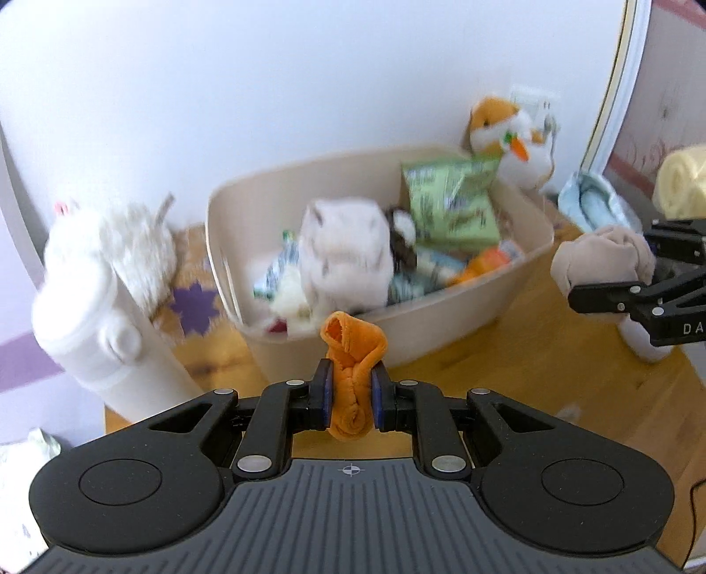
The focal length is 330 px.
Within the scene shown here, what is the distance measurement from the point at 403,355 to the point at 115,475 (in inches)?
10.50

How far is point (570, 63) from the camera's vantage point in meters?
0.381

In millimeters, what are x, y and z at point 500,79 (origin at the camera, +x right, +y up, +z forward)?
(240, 366, 417)

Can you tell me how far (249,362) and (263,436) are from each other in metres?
0.252

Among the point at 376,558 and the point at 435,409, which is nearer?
the point at 376,558

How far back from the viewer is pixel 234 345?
1.056 ft

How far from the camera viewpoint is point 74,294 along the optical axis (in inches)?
5.14

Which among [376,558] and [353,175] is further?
[353,175]

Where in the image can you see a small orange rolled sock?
(351, 366)

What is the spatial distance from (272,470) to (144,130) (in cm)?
43.6

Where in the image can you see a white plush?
(118, 247)

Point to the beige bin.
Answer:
[446,318]

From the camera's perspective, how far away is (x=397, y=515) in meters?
0.048

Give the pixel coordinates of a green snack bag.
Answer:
[449,203]

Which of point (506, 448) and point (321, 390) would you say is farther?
point (321, 390)

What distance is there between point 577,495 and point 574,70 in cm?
66.9

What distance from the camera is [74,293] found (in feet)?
0.429

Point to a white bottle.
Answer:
(102, 335)

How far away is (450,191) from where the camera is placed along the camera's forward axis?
332mm

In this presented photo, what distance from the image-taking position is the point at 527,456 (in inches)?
2.36

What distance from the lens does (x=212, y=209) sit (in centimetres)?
28.9

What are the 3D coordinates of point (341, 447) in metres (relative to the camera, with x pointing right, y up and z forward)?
(-0.012, -0.125, 0.260)
